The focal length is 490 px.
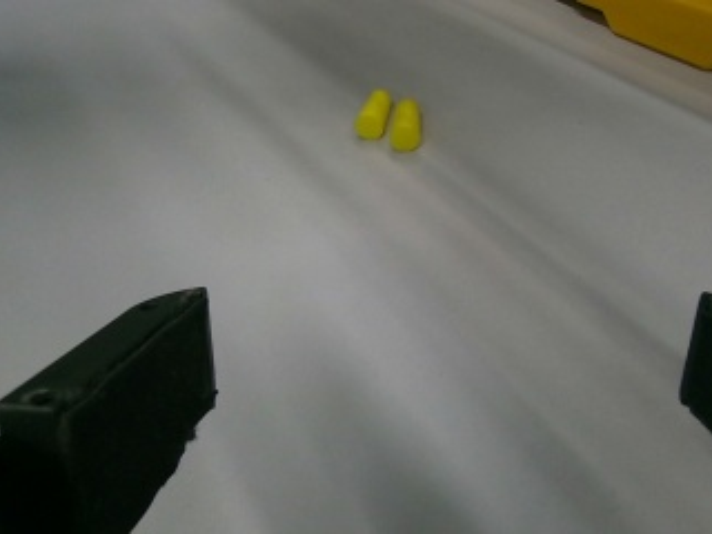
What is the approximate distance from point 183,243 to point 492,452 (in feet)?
0.450

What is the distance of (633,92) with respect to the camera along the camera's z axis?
19.4 centimetres

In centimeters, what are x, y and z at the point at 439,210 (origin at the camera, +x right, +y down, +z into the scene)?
(3.1, -2.1, 17.8)

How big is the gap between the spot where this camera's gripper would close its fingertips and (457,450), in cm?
4.7

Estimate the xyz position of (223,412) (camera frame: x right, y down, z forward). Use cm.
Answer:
(-3.9, 4.4, 14.9)

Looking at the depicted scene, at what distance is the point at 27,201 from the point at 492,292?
209 millimetres

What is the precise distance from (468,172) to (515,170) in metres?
0.018

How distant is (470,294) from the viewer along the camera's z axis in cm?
15.5

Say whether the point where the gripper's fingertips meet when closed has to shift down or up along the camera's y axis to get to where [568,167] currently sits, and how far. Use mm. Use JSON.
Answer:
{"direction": "up", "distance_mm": 44}

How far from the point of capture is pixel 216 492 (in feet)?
0.445

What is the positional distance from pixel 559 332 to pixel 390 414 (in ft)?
0.184

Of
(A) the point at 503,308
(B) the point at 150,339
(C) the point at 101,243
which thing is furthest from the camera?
(C) the point at 101,243

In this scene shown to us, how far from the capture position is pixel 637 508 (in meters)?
0.110

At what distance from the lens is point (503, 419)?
5.11 inches

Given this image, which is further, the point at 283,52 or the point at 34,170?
the point at 283,52

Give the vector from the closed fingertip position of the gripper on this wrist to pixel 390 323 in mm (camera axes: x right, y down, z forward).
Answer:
(-7, 12, 44)

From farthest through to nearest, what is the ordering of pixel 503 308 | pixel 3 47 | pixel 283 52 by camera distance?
pixel 3 47, pixel 283 52, pixel 503 308

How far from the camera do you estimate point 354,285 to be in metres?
0.166

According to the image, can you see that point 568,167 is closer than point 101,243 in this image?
Yes

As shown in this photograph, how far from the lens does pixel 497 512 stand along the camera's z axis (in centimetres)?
11.7

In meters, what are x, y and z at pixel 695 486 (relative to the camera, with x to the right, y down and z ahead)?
(0.083, 0.054, 0.110)

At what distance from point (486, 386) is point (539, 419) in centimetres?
1.7

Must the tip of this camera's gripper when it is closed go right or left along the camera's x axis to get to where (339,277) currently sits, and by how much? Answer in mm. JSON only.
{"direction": "left", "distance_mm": 24}

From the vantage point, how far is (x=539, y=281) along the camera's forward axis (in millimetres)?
152

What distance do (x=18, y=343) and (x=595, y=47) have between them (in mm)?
266

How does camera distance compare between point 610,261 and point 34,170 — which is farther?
point 34,170

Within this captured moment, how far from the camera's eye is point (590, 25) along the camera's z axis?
226 millimetres
